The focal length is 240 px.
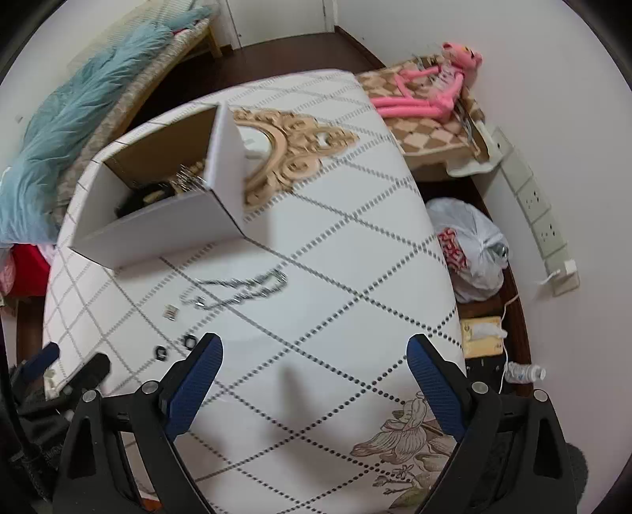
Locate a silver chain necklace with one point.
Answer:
(238, 299)

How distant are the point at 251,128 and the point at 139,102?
0.812 metres

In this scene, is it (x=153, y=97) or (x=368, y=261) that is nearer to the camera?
(x=368, y=261)

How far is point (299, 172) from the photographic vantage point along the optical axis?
0.736 feet

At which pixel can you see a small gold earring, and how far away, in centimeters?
(171, 312), 18.7 centimeters

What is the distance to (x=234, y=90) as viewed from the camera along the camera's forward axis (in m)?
0.309

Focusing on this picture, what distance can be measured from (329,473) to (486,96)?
813 mm

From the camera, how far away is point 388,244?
0.190 m

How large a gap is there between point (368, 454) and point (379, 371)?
0.219 ft

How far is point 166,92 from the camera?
1248mm

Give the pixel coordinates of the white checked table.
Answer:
[336, 257]

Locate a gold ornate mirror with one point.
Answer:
(284,154)

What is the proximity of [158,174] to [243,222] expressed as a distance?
153 millimetres

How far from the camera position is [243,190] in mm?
221

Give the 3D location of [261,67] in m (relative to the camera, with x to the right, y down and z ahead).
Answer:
(-0.348, -1.332, 1.177)

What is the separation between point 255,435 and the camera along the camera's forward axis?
0.148 meters

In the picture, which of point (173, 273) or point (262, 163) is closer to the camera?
point (173, 273)

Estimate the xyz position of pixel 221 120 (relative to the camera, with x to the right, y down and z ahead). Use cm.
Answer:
(-7.8, -12.4, 16.6)

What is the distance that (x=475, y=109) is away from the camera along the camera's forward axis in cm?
45.6

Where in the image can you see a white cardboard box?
(158,229)

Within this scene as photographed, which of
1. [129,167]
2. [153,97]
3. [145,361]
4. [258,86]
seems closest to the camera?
[145,361]

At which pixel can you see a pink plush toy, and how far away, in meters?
(431, 91), 0.507 meters

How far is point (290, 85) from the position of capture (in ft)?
0.964
